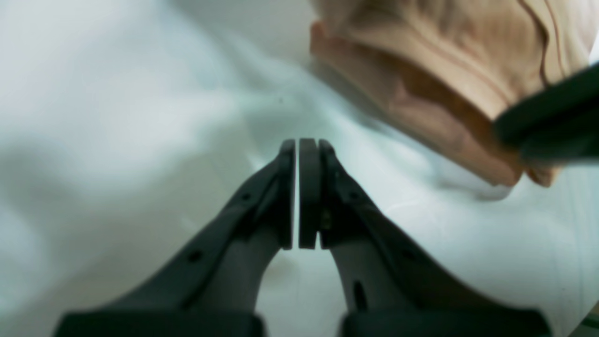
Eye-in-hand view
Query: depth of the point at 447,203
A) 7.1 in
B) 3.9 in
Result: A)
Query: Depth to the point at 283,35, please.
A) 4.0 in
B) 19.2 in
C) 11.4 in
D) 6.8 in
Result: D)
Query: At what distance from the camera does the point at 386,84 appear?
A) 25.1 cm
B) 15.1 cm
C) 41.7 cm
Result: B)
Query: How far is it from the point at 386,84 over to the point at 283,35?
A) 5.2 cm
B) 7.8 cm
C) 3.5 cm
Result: B)
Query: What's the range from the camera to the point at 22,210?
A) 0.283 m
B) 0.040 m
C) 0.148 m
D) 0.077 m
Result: C)
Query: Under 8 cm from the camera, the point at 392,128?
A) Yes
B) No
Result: B)
